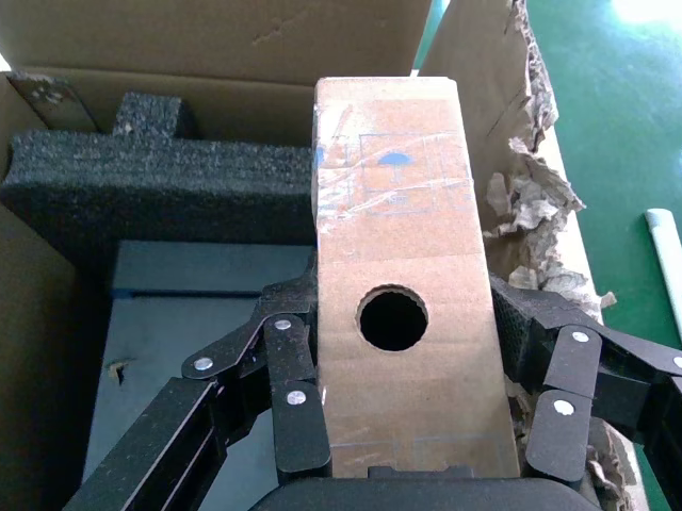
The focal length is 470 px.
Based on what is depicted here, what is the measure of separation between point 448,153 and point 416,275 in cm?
4.2

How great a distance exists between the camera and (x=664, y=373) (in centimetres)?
9.1

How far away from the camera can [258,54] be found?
1.048 ft

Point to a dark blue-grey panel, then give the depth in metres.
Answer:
[178,320], 0.375 metres

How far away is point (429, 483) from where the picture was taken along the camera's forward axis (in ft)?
0.222

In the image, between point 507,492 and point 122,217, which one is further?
point 122,217

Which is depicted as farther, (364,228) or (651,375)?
(364,228)

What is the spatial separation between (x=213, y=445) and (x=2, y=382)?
295mm

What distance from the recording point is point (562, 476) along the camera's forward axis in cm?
6.9

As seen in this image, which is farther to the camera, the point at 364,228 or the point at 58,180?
the point at 58,180

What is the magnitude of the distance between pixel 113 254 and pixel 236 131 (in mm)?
137

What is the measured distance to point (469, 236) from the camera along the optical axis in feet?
0.437

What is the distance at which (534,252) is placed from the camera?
16.8 centimetres

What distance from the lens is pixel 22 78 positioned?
323 millimetres

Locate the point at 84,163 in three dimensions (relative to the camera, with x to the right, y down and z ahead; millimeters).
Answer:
(-165, -59, 308)

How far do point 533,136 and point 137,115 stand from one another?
272 mm

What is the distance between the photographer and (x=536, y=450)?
2.91 inches

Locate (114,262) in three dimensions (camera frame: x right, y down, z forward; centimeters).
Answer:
(-17.3, 0.5, 36.6)
